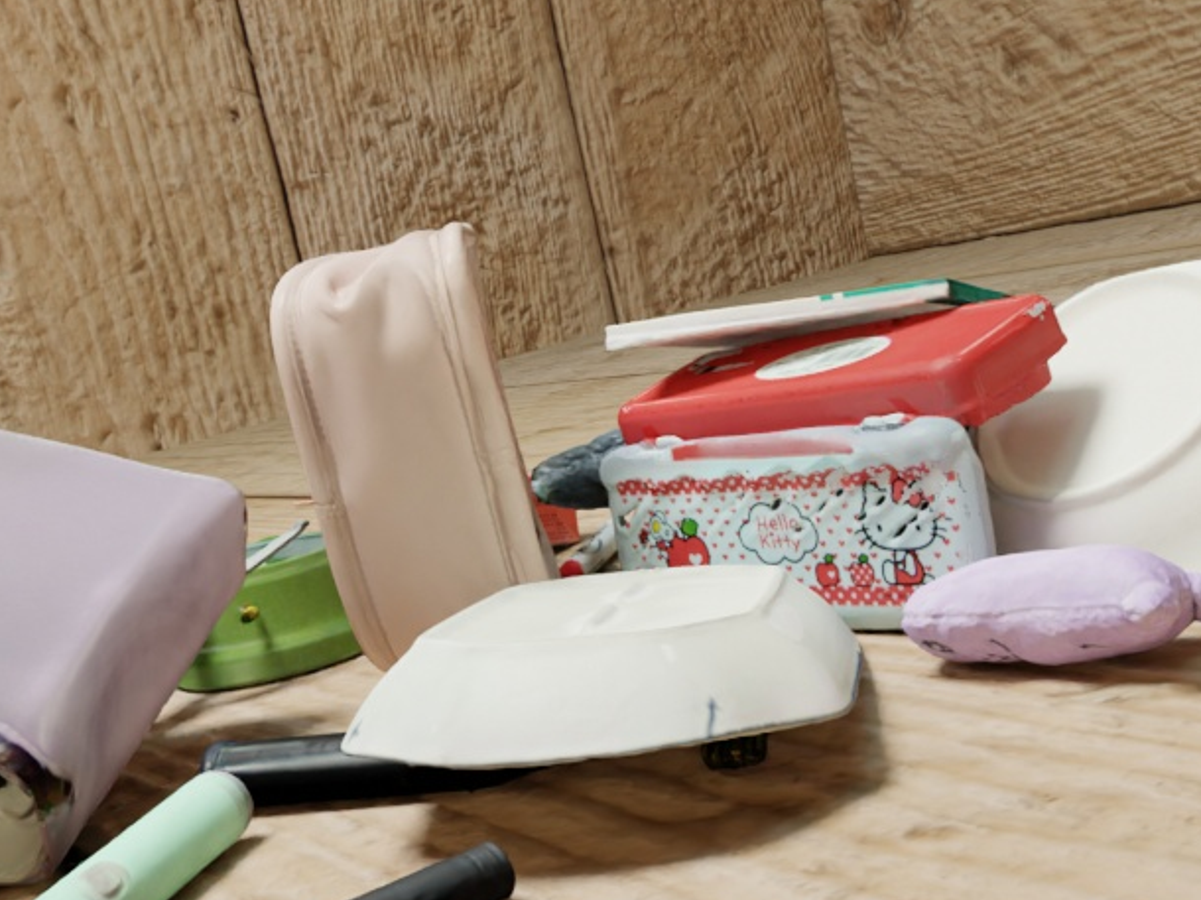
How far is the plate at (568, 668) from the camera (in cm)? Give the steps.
Edge pixels: (349, 723), (859, 664)
Real span parallel to the image plane ≈ 17.9 cm
Span in pixels = √((859 − 349)² + (723 − 664)²) = 513 px
Focal length ≈ 1810 px
Depth = focal length × real span ÷ span in pixels = 1810 × 17.9 ÷ 513 = 63.2 cm
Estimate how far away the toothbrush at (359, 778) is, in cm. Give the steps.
Edge pixels: (203, 771), (769, 742)
Real span parallel to the image plane ≈ 19.4 cm
Span in pixels = √((769 − 203)² + (771 − 742)²) = 567 px
Depth = focal length × real span ÷ span in pixels = 1810 × 19.4 ÷ 567 = 61.9 cm
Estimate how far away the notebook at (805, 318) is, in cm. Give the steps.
Edge pixels: (603, 346), (1003, 292)
Real span parallel to the image plane ≈ 18.6 cm
Span in pixels = √((1003 − 603)² + (346 − 292)²) = 404 px
Depth = focal length × real span ÷ span in pixels = 1810 × 18.6 ÷ 404 = 83.3 cm
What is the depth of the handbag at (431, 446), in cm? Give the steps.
Edge pixels: (306, 259), (406, 651)
Real span parallel to the image plane ≈ 19.2 cm
Span in pixels = √((406 − 306)² + (651 − 259)²) = 405 px
Depth = focal length × real span ÷ span in pixels = 1810 × 19.2 ÷ 405 = 85.8 cm
